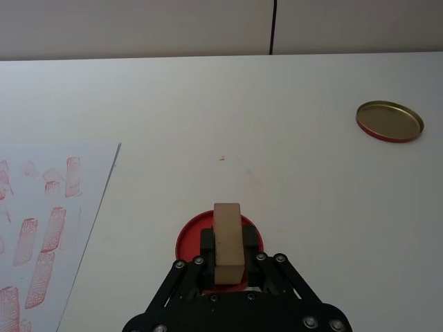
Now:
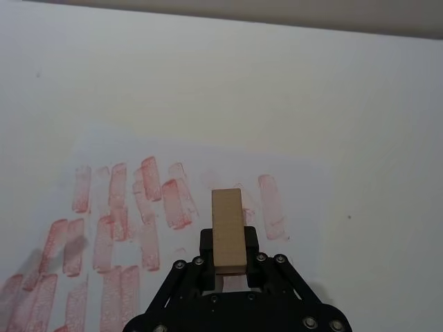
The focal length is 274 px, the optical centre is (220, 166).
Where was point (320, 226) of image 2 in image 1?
[106, 181]
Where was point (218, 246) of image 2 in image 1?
moved
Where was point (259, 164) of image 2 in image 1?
[69, 152]
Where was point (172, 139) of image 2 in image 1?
out of view
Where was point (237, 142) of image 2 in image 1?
[55, 141]
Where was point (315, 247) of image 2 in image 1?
[99, 194]
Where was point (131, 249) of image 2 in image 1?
out of view
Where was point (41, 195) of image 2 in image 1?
out of view
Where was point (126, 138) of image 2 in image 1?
out of view
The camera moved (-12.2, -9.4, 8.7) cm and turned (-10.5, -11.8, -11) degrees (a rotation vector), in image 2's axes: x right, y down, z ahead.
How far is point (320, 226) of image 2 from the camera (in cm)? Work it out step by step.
Same point in image 1: (106, 181)
Lens distortion: small
Without the rotation = (106, 181) rotated by (10.5, 11.8, 11) degrees = (171, 115)
Shift in x = 171 - 320 = -149 px
Pixels from centre = 171 - 220 = -49 px
Depth = (focal length · move right - pixels from centre · move ahead) / shift = (274 · (-12.2) - (-49) · 8.7) / (-149) = (-3342.8 - (-426.3)) / (-149) = -2916.5 / (-149) = 19.6 cm
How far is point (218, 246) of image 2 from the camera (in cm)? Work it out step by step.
Same point in image 1: it moved, so can't triangulate
Depth ≈ 15.2 cm
